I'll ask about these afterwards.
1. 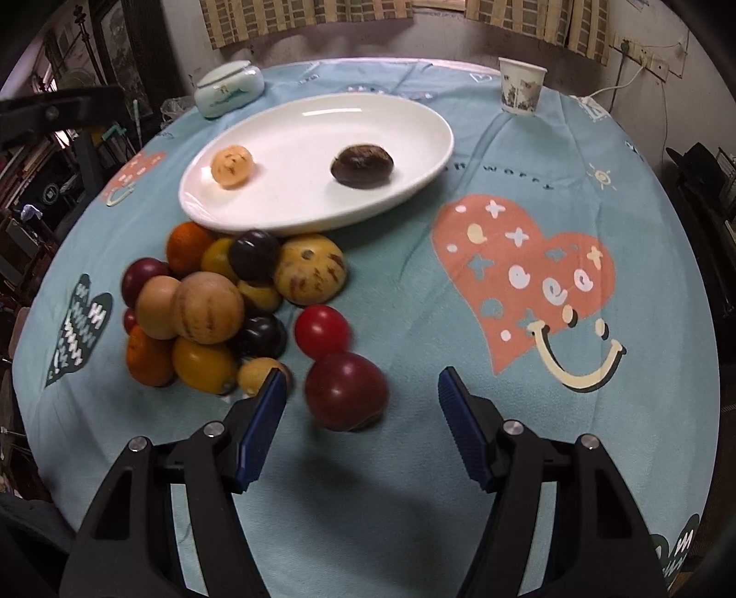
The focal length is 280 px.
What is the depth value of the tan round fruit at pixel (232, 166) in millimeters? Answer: 219
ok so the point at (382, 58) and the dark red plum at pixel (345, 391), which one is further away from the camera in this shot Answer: point at (382, 58)
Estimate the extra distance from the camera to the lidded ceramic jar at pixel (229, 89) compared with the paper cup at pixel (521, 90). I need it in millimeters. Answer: 79
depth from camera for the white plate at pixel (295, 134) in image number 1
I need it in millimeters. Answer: 281
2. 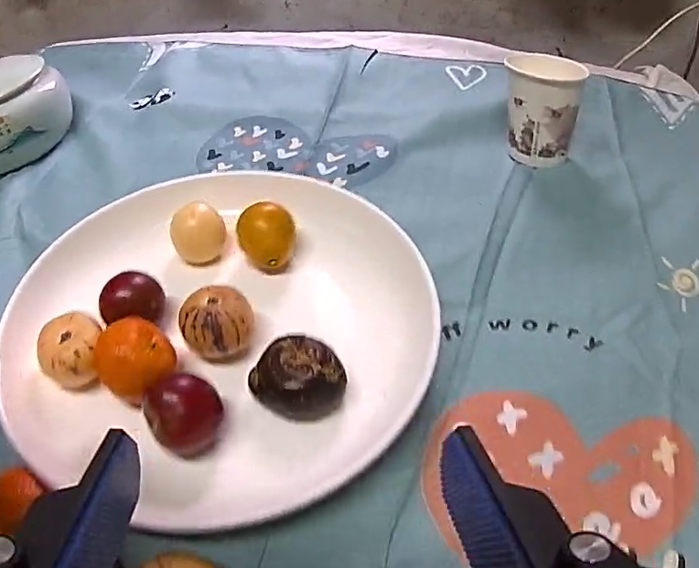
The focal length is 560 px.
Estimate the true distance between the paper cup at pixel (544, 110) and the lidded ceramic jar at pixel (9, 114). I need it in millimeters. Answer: 452
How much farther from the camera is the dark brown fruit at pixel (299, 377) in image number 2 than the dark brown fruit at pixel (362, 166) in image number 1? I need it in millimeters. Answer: 73
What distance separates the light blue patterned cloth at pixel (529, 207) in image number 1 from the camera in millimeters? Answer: 196
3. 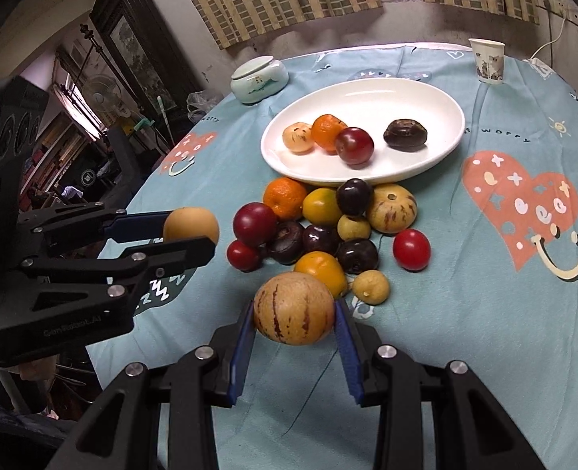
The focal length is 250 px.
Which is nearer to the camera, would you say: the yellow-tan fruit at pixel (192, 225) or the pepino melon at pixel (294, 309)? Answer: pepino melon
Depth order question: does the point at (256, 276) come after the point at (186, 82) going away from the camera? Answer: No.
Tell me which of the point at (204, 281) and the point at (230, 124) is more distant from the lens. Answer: point at (230, 124)
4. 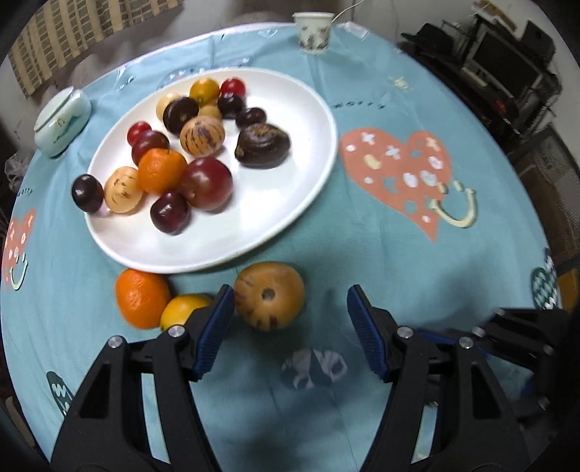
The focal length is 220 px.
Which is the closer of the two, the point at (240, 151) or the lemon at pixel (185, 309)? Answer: lemon at pixel (185, 309)
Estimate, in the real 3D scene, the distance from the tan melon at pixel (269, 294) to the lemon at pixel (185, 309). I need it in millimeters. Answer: 52
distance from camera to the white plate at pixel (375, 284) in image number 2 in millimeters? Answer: 335
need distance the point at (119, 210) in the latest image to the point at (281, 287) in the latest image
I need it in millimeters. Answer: 151
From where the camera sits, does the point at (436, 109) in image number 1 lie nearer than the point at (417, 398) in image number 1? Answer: No.
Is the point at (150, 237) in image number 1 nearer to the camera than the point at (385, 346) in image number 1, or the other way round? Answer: point at (385, 346) in image number 1
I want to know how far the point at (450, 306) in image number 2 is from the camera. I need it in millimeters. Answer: 343
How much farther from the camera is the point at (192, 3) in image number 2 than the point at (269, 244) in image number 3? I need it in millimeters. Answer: 823
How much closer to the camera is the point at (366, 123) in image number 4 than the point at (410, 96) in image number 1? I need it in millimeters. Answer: 100
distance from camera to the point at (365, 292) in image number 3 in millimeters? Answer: 163
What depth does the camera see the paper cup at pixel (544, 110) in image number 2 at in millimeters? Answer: 409
